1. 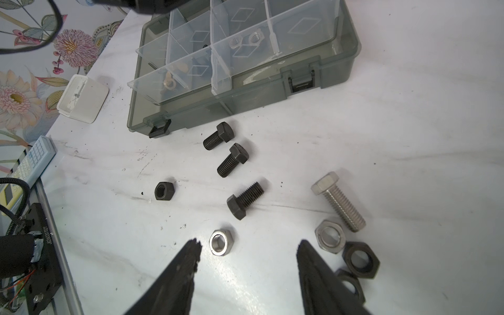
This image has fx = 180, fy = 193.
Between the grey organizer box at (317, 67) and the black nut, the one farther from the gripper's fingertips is the grey organizer box.
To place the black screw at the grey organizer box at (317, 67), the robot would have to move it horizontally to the right in the image.
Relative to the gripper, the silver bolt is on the right.
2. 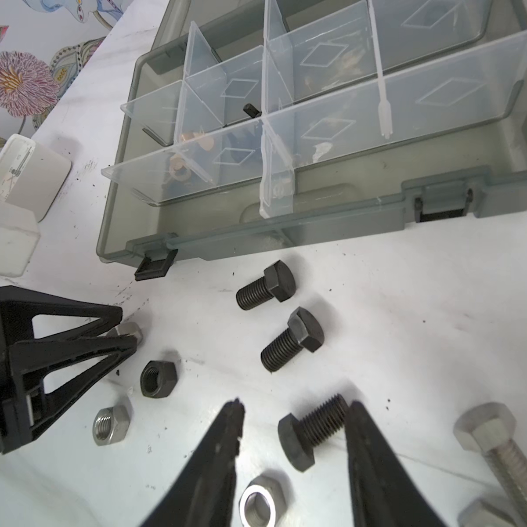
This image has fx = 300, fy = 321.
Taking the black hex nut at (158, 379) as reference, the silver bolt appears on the right side in the photo.
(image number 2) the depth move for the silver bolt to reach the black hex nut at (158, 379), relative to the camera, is farther
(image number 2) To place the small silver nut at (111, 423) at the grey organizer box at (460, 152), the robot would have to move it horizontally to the right in the image.
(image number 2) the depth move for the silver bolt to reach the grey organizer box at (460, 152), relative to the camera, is farther
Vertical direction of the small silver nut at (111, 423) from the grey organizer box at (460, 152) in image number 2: down
